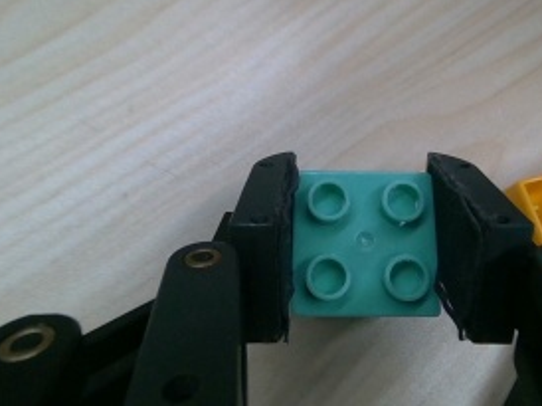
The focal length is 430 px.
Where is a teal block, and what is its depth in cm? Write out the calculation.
Pixel: (362, 222)
Edges: (365, 173), (365, 315)
Apparent span = 315 - 173 = 142 px
Physical span ~ 2.9 cm
Distance from the camera = focal length * physical span / apparent span = 430 * 2.9 / 142 = 8.8 cm
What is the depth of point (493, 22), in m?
0.156
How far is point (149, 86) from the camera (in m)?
0.134
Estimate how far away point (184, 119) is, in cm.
13.1
